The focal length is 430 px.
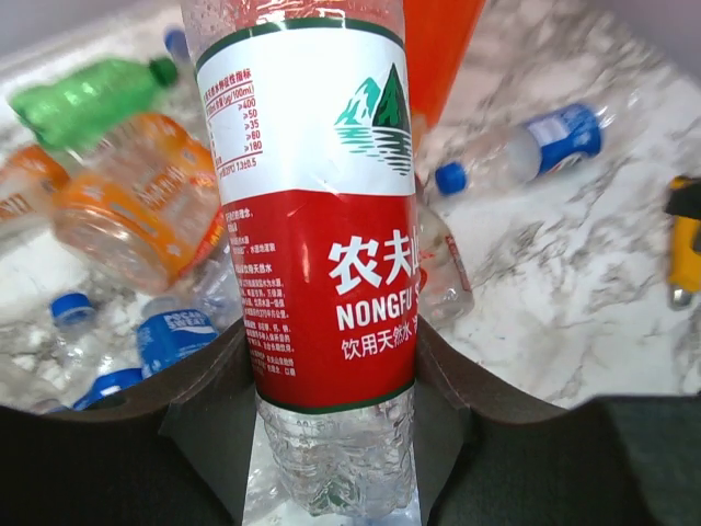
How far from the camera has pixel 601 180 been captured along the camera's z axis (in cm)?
46.5

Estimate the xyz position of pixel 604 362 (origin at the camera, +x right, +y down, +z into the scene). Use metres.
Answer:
(0.232, 0.087, 0.394)

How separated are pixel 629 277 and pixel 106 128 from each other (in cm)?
55.3

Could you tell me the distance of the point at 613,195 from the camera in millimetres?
459

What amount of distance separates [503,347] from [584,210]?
0.589 ft

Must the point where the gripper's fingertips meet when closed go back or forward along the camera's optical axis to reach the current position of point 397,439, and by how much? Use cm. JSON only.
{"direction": "back", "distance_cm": 3.0}

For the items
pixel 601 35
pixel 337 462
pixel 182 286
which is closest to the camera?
pixel 337 462

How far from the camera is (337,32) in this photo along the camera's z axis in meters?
0.097

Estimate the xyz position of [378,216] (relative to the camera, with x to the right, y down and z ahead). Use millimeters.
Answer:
(6, -13, 104)

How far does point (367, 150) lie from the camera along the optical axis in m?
0.102

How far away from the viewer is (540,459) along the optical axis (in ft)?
0.151

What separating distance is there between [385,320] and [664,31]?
664mm

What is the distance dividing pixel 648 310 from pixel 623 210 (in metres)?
0.109

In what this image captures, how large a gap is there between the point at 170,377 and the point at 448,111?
0.473 m

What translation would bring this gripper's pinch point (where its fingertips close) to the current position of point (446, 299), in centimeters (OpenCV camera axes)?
(8.1, 0.6, 19.6)

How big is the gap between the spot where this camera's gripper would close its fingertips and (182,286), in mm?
283

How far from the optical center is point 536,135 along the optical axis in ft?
1.355

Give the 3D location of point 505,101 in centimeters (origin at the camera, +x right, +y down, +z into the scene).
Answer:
(17.7, -19.6, 50.0)

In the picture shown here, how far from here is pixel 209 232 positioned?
0.374m

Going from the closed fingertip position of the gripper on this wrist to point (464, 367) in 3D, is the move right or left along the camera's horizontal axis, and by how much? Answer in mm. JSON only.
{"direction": "right", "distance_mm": 31}

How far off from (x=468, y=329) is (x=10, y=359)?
412 mm

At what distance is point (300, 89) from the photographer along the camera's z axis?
0.317 ft

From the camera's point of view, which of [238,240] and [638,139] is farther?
[638,139]

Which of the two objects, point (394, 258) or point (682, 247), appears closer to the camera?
point (394, 258)

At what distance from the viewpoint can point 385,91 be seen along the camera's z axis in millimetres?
105

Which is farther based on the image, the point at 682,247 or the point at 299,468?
the point at 682,247

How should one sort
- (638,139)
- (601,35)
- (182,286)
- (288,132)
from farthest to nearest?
1. (601,35)
2. (638,139)
3. (182,286)
4. (288,132)
